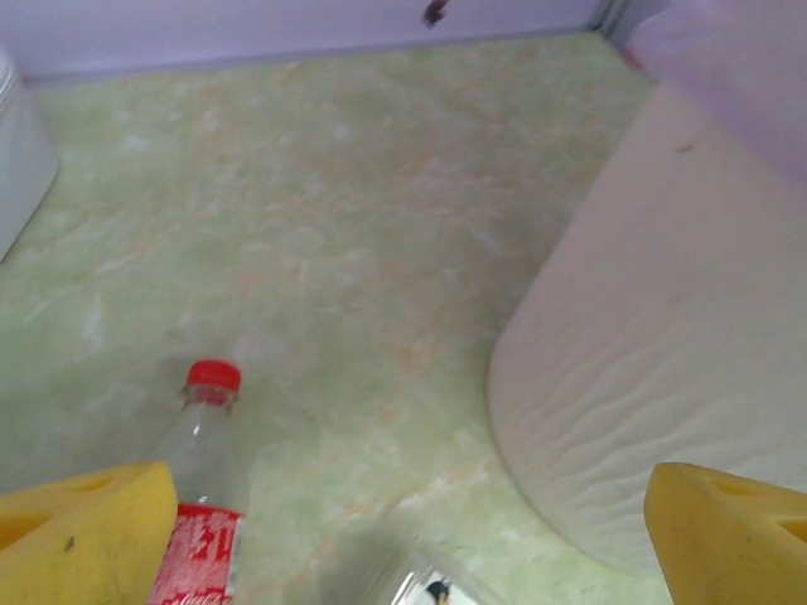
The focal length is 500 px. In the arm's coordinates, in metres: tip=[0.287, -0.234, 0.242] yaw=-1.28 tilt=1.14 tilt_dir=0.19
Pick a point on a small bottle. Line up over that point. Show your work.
Small bottle: at (197, 572)
Spot straight below the gripper: (318, 581)
Offset right in the image ≈ -0.058 m
Offset up in the image ≈ -0.005 m
Image right, in the arm's axes = (cos(yaw), sin(yaw)) = (cos(-1.28), sin(-1.28)) = (0.287, -0.958)
Image up, in the arm's axes = (-sin(yaw), cos(yaw)) = (0.958, 0.287)
Move = offset right × image right + offset up × image up = -0.058 × (0.287, -0.958) + (-0.005) × (0.958, 0.287) = (-0.021, 0.054) m
New position = tip + move = (0.287, -0.234) + (-0.021, 0.054) = (0.266, -0.180) m
Length of the move = √((-0.021)² + 0.054²) = 0.058 m
Lined up already (within 0.02 m)? 0.058 ≥ 0.02, so no
